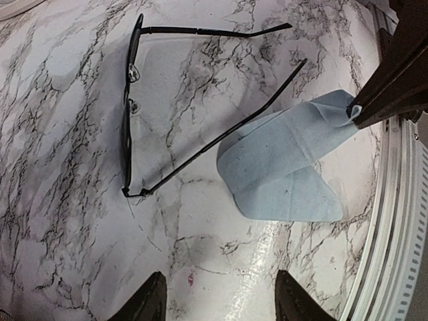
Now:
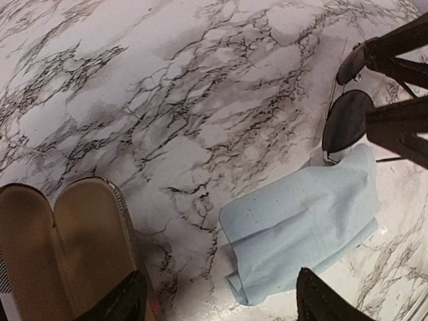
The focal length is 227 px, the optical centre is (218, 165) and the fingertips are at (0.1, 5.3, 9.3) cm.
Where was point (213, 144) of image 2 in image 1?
[43, 234]
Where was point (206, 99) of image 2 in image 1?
[21, 195]
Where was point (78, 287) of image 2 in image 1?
out of view
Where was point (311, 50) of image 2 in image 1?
[94, 73]
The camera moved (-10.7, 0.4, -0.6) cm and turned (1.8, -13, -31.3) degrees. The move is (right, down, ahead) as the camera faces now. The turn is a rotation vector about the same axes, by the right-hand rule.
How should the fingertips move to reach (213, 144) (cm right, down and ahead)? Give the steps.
In image 1: (43, 234)
Lens distortion: too large to triangulate
Depth ≈ 16.5 cm
Right of the camera = (x − centre x) × depth ÷ focal length = (213 − 218) × 16.5 ÷ 227 = -0.4 cm
Down from the camera = (y − centre y) × depth ÷ focal length = (144 − 165) × 16.5 ÷ 227 = -1.5 cm
From the fingertips = (right, down, depth) − fingertips = (-0.4, -1.5, 16.5) − (0.1, 5.3, 9.3) = (-0.5, -6.8, 7.2) cm
Between the fingers? no
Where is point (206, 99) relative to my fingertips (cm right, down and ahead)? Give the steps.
In image 1: (21, 195)
Lens distortion: too large to triangulate
Depth ≈ 17.2 cm
Right of the camera ≈ -0.9 cm
Down from the camera ≈ -5.2 cm
From the fingertips = (right, down, depth) − fingertips = (-0.9, -5.2, 17.2) − (0.1, 5.3, 9.3) = (-1.0, -10.5, 7.9) cm
Between the fingers? no
